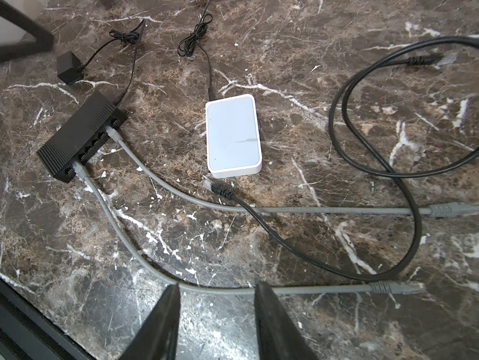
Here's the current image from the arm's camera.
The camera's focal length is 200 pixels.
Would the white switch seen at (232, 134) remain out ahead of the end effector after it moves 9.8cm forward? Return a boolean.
True
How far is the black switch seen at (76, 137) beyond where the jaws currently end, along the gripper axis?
About 25.4cm
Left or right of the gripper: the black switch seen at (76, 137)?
Left
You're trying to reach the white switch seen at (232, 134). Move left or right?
Right
